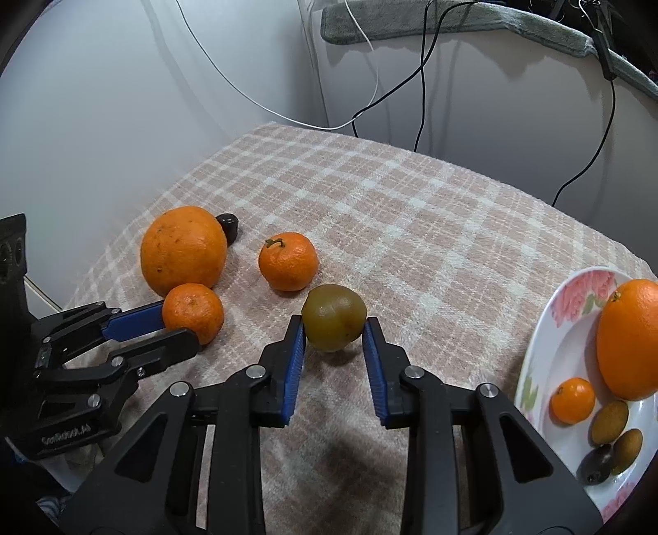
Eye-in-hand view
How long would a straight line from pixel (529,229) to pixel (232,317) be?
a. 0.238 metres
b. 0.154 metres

a. 0.238 metres

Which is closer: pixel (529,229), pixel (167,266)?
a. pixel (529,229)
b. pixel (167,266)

b. pixel (167,266)

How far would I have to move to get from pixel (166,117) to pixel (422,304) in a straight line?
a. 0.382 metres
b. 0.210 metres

a. 0.382 metres

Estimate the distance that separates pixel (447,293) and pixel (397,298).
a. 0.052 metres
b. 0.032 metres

b. 0.032 metres

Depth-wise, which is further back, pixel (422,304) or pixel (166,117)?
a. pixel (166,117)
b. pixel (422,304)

a. pixel (166,117)

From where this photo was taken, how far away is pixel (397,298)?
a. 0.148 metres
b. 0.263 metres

a. 0.148 metres

